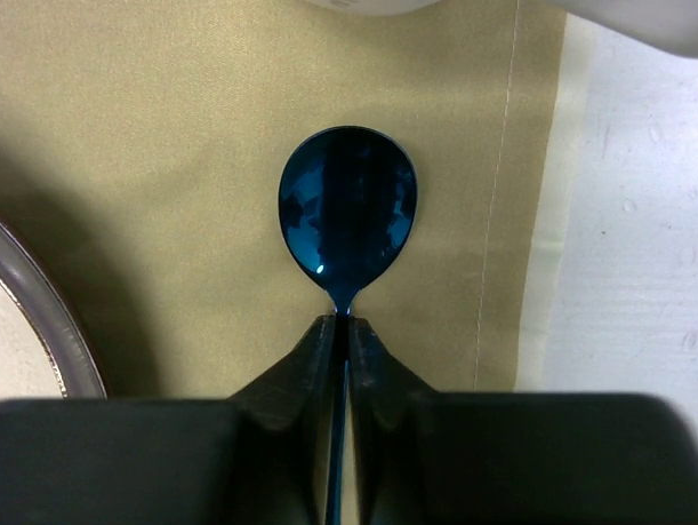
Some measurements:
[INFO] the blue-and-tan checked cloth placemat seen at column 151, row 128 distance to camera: 0.139 metres
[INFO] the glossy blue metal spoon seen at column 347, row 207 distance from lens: 0.131 metres
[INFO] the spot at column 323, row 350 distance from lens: 0.115 metres
